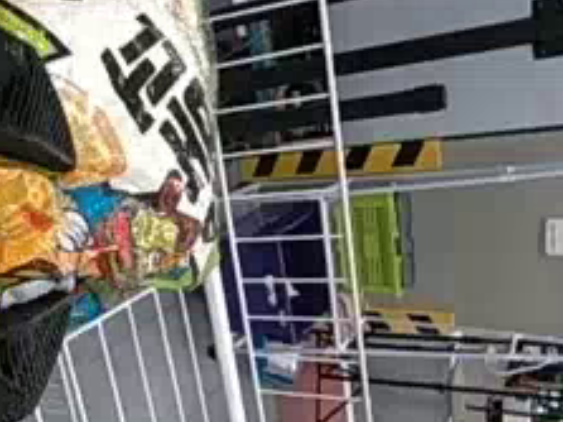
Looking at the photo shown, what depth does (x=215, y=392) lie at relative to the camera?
204.9cm

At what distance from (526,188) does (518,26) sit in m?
0.893

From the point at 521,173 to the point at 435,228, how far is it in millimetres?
369

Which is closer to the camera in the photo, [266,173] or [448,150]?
[448,150]

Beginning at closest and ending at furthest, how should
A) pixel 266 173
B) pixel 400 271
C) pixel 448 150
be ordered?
pixel 400 271 < pixel 448 150 < pixel 266 173

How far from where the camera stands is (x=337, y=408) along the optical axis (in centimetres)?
257.4

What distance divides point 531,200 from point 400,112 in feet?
2.206

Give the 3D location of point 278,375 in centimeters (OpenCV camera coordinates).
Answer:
(-1.3, 70.8, 233.3)

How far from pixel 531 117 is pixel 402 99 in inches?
23.60

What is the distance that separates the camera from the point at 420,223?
79.62 inches

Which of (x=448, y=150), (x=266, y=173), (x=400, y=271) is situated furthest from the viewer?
(x=266, y=173)

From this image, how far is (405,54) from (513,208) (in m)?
0.930

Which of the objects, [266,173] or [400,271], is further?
[266,173]

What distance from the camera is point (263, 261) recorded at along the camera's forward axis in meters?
1.859

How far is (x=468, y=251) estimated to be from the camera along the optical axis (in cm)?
195.7

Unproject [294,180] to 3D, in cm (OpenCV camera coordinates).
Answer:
(4.8, -12.1, 222.2)

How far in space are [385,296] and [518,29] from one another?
1.267 meters

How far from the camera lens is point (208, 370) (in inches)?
78.79

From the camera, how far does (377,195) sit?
5.598ft

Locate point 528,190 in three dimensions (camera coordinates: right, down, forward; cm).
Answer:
(81.4, -6.5, 183.5)

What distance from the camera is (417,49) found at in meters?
1.150

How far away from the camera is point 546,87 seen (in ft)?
5.797
